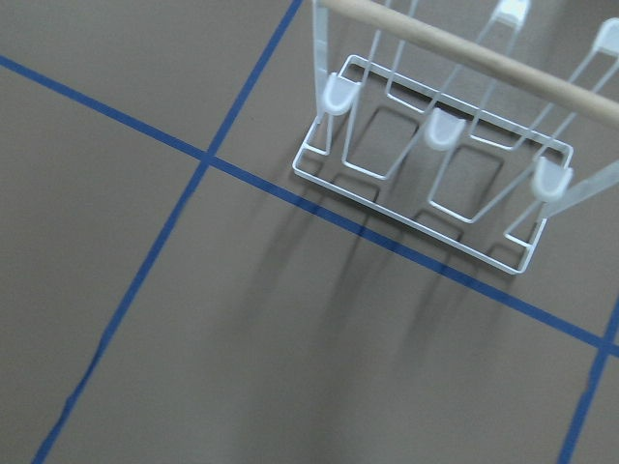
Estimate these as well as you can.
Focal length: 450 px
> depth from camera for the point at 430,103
40.4 cm.
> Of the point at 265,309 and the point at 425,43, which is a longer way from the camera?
The point at 265,309.
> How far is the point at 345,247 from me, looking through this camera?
41.7 cm.
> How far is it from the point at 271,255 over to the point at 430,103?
20.1 cm.
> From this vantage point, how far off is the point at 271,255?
42.0 cm.
